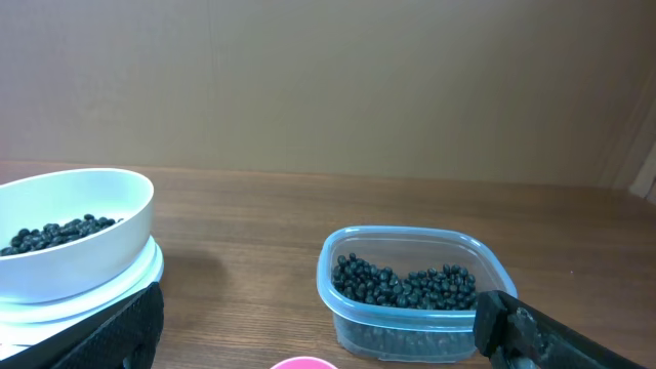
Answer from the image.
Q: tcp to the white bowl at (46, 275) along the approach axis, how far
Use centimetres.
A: 12.8 cm
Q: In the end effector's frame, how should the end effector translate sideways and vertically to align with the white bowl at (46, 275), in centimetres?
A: left: 21.5 cm / down: 9.8 cm
